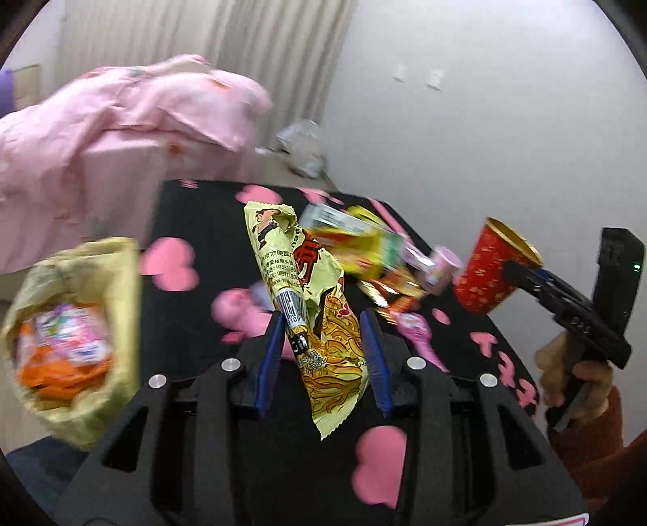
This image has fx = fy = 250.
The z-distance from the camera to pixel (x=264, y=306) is 25.2 cm.
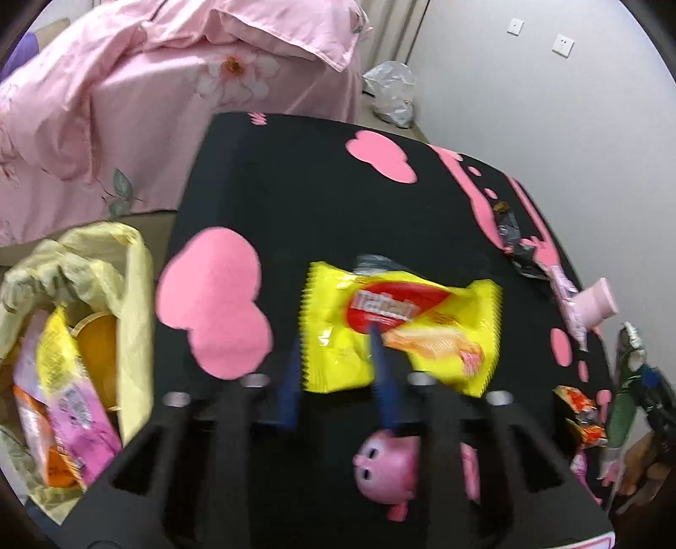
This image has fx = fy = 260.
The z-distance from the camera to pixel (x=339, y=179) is 20.6 cm.
